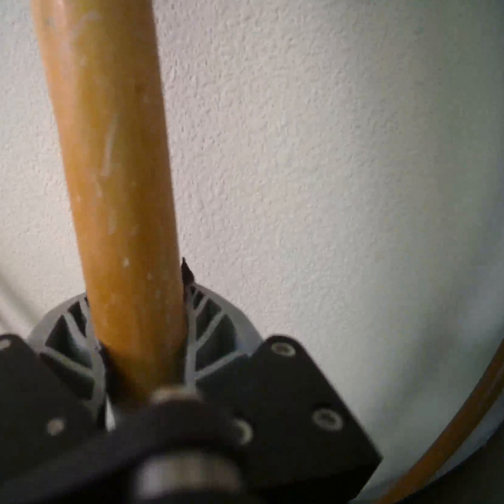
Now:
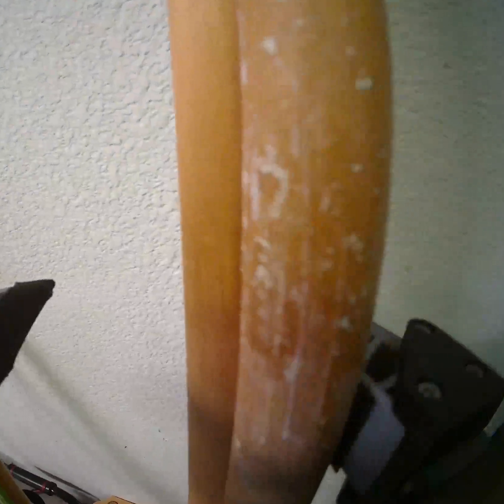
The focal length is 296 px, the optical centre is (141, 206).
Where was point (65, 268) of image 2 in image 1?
[52, 235]
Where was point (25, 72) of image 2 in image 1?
[11, 102]
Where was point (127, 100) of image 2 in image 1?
hidden
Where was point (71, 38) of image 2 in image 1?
[38, 79]
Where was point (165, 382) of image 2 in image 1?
hidden
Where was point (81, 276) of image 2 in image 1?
[63, 238]
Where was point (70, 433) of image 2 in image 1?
hidden
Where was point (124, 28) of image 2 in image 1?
hidden
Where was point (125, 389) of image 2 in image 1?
hidden
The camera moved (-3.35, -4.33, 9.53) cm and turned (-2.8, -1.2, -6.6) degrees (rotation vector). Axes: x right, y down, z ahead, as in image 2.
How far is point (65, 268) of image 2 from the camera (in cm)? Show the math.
Match in image 1: (52, 235)
Lens distortion: small
Without the rotation = (52, 235) rotated by (2.8, 1.2, 6.6) degrees = (57, 210)
Disparity in y = 210 − 268 = -58 px
Pixels from centre = 210 − 206 = 4 px
Depth = (focal length × move down − pixels from centre × move ahead) / disparity = (296 × (-4.33) − 4 × 9.53) / (-58) = (-1281.68 − 38.12) / (-58) = -1319.8 / (-58) = 22.8 cm
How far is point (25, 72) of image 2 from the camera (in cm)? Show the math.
Match in image 1: (11, 102)
Lens distortion: too large to triangulate
Estimated depth ≈ 17.1 cm
